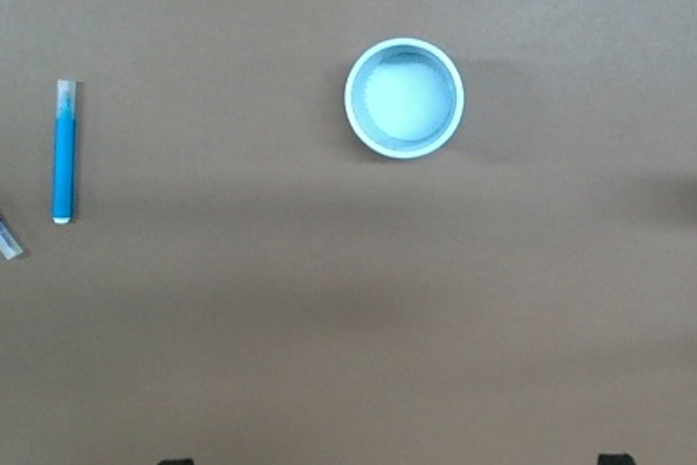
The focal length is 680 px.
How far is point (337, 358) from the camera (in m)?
0.66
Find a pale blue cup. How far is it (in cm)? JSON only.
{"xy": [406, 99], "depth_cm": 60.0}
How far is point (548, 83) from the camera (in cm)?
60.3
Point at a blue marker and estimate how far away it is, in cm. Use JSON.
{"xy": [65, 86], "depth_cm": 61.1}
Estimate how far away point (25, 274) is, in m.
0.65
